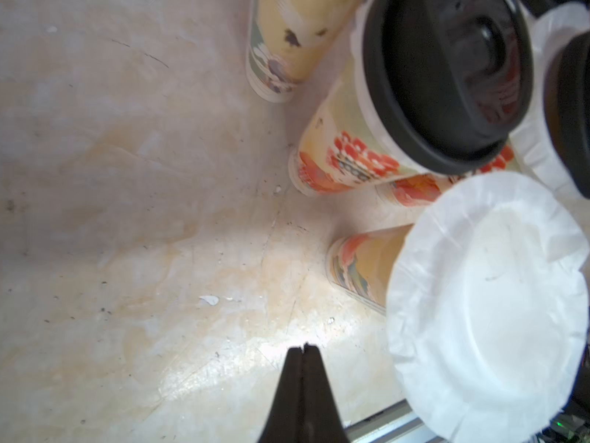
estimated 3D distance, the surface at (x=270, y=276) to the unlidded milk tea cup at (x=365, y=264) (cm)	10.1
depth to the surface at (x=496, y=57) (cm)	10.3
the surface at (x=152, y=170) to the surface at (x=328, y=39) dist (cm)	17.7
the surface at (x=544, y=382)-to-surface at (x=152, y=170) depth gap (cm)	10.8
